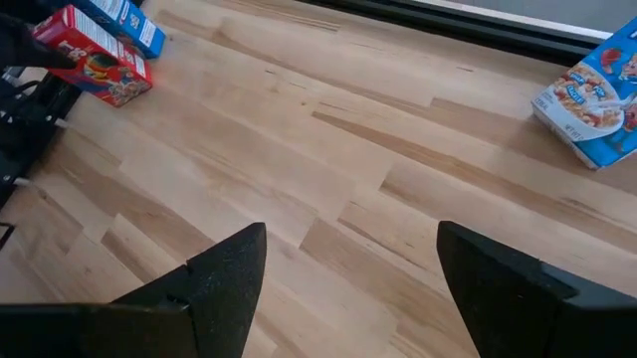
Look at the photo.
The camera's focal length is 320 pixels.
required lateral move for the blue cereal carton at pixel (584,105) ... right
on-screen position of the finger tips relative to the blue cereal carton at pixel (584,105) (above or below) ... below
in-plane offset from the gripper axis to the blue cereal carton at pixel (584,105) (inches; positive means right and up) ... 7.4, 0.9
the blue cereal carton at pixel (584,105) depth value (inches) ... 9.6
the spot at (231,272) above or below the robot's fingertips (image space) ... below
